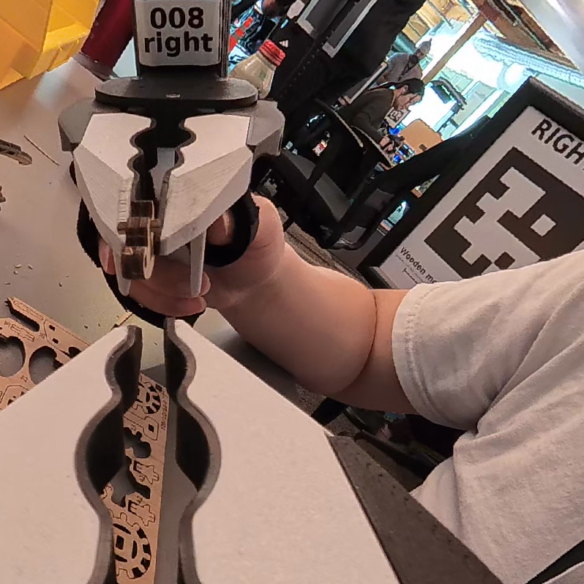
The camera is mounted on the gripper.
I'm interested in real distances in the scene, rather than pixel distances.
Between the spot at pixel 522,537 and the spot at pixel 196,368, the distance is 29.2cm.
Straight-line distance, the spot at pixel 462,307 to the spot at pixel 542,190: 47.0cm.
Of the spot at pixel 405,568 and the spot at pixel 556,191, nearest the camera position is the spot at pixel 405,568.
